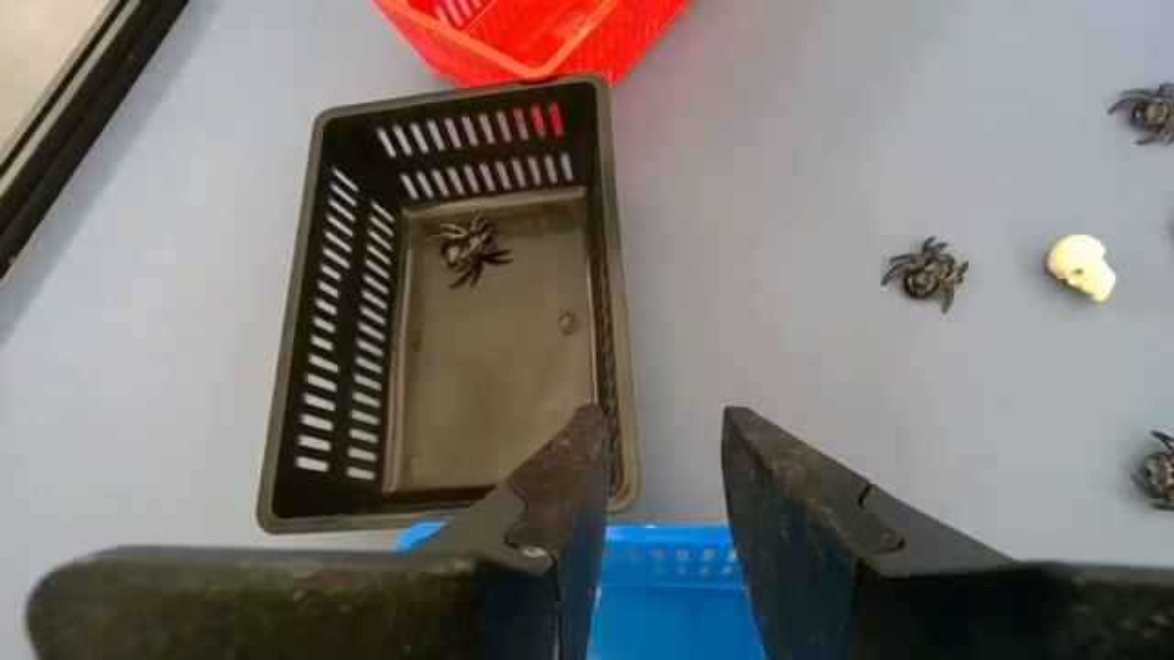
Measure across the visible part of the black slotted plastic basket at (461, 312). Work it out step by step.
Actual size ≈ 11.1 cm
Edges: (287, 317), (622, 291)
Size in the image = √((622 − 287)² + (317 − 291)²) = 336 px
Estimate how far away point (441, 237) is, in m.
0.261
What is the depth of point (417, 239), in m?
0.261
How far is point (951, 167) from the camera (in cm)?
24.5
